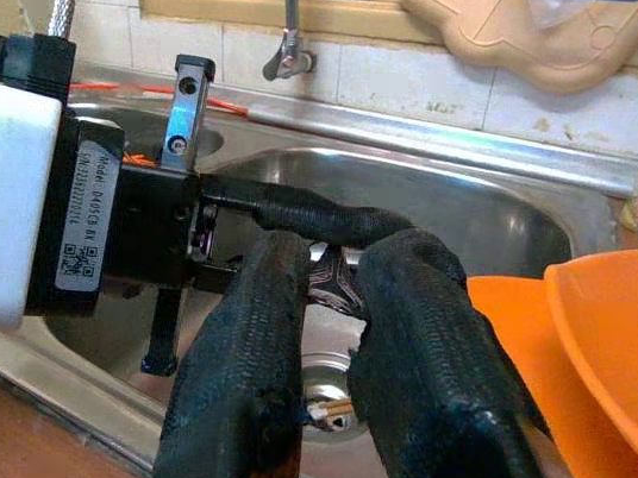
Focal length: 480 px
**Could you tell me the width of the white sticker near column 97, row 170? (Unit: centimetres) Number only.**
1.1

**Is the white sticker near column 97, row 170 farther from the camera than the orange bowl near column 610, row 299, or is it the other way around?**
orange bowl

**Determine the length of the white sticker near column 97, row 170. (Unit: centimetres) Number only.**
4.0

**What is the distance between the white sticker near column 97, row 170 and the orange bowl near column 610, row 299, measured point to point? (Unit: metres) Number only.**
0.240

